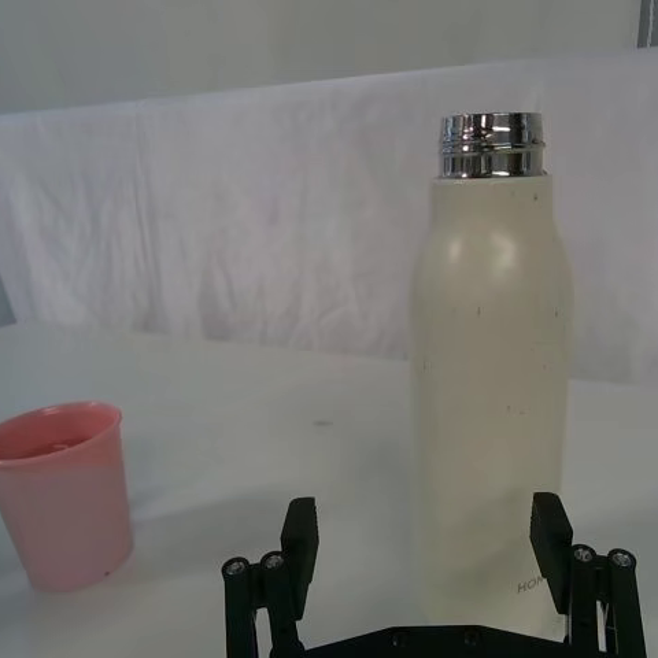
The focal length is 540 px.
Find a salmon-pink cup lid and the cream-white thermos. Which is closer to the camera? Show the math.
Salmon-pink cup lid: pixel (54, 491), depth ≈ 25.8 cm
Cream-white thermos: pixel (491, 384), depth ≈ 20.7 cm
Comparison: 20.7 < 25.8
Answer: cream-white thermos
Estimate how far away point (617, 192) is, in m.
0.524
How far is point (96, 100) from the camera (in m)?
1.029
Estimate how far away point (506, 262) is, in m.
0.198
